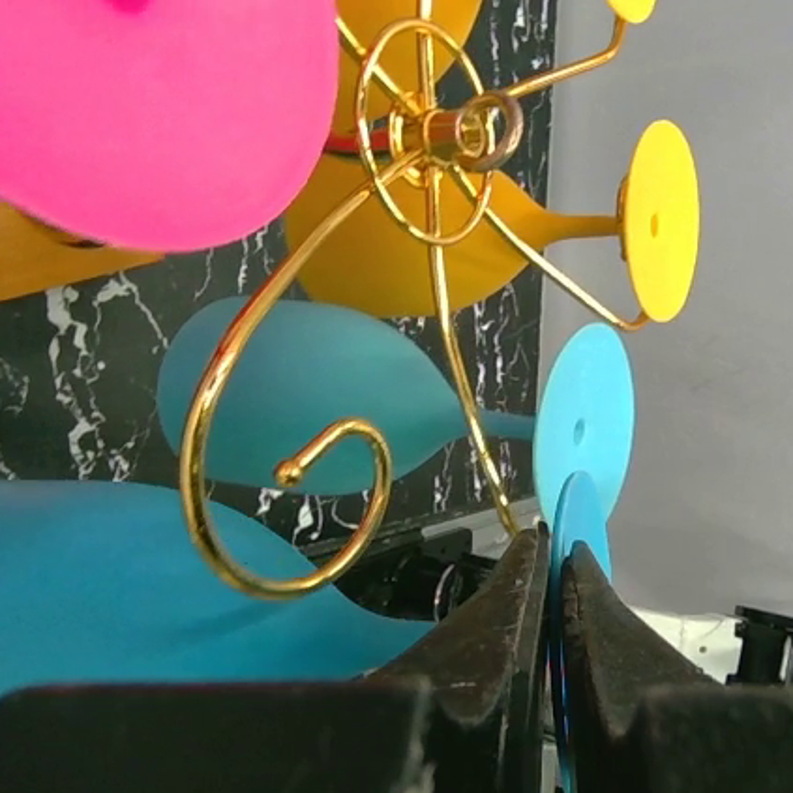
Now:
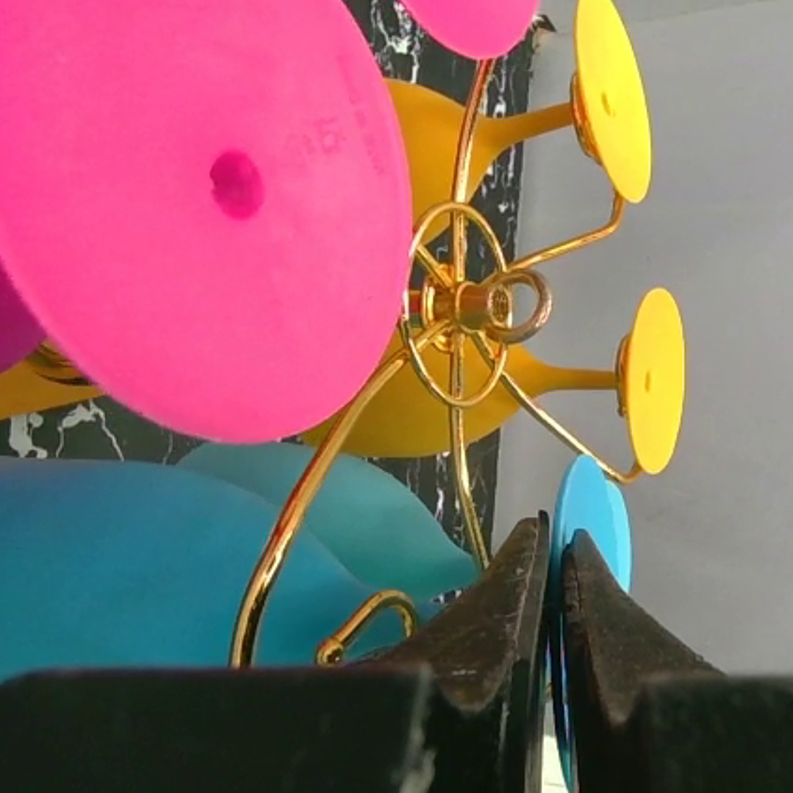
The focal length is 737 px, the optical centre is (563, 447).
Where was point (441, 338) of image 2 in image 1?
[413, 172]
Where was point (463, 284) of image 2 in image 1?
[433, 111]
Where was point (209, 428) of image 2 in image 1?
[114, 232]
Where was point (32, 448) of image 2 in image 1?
[72, 323]
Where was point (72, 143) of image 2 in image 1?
out of view
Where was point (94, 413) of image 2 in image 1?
[127, 287]
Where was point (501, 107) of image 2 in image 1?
out of view
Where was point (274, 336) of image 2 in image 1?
[182, 142]
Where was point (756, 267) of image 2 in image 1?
out of view
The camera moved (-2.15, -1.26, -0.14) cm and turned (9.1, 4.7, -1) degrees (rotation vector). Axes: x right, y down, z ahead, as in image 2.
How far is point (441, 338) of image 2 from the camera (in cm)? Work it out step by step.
Same point in image 1: (413, 172)
Lens distortion: small
With the camera's turn undone = (413, 172) rotated by (-9.1, -4.7, 1) degrees = (361, 292)
Disparity in x = 361 − 441 = -80 px
Pixels from centre = 361 − 563 = -202 px
Depth = (focal length × move right − pixels from centre × move ahead) ÷ disparity = (737 × (-2.15) − (-202) × (-0.14)) ÷ (-80) = (-1584.55 − 28.28) ÷ (-80) = -1612.83 ÷ (-80) = 20.2 cm
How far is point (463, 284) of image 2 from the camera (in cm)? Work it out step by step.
Same point in image 1: (433, 111)
Lens distortion: small
With the camera's turn undone = (433, 111) rotated by (-9.1, -4.7, 1) degrees = (384, 237)
Disparity in x = 384 − 463 = -79 px
Pixels from centre = 384 − 563 = -179 px
Depth = (focal length × move right − pixels from centre × move ahead) ÷ disparity = (737 × (-2.15) − (-179) × (-0.14)) ÷ (-79) = (-1584.55 − 25.06) ÷ (-79) = -1609.61 ÷ (-79) = 20.4 cm
